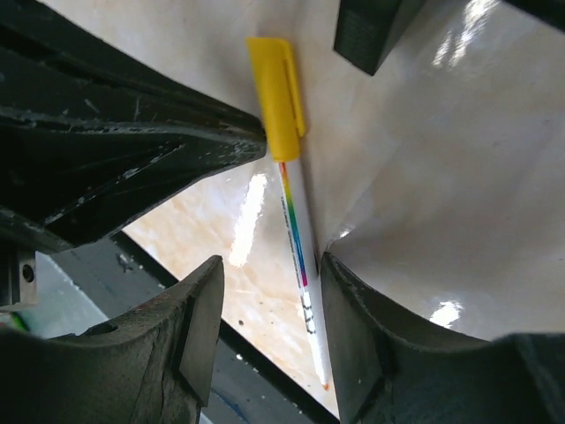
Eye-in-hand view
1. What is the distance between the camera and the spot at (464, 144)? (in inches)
3.9 in
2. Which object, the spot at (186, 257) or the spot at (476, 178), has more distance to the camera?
the spot at (186, 257)
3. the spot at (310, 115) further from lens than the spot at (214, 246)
no
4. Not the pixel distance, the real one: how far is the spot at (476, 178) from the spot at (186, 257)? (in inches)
6.7 in
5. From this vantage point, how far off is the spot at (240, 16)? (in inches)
4.9 in
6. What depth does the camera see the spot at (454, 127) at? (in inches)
3.9 in
